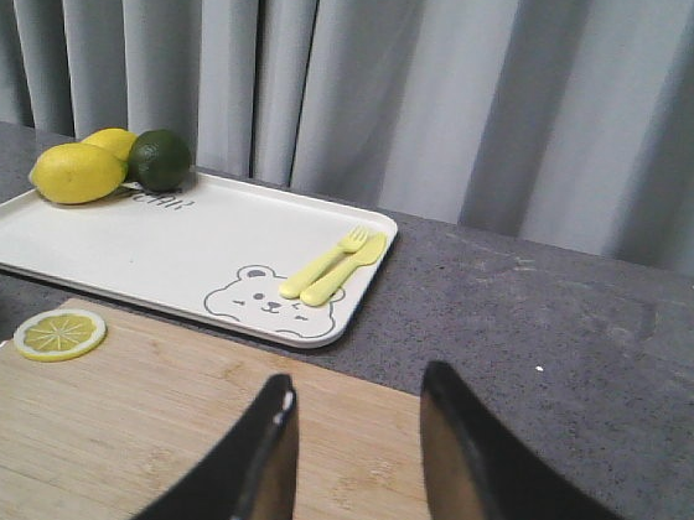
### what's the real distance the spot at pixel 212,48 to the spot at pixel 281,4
11 cm.

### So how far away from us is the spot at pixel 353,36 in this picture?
68 cm.

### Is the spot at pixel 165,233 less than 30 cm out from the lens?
No.

